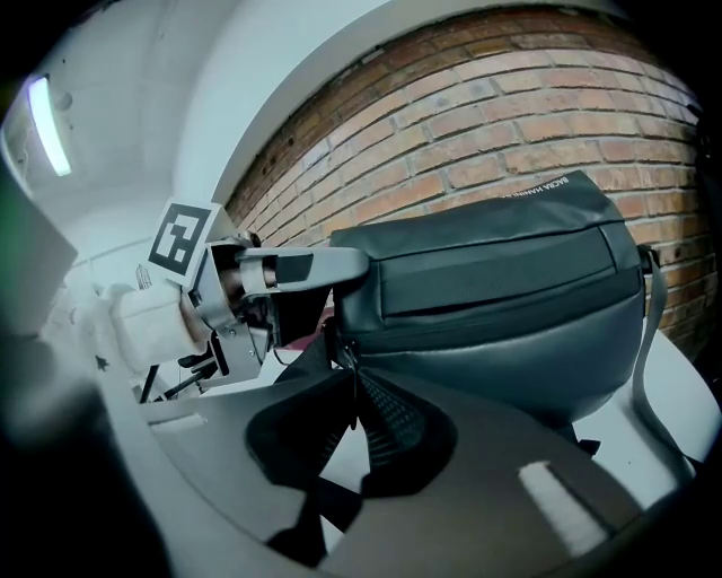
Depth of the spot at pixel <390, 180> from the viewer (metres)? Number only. 0.358
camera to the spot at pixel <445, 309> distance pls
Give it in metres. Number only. 0.113
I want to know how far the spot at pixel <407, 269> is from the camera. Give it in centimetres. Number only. 13.3
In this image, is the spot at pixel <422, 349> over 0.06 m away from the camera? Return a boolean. true
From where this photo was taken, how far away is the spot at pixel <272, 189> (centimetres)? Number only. 57.5
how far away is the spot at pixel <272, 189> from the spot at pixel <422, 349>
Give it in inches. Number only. 29.2
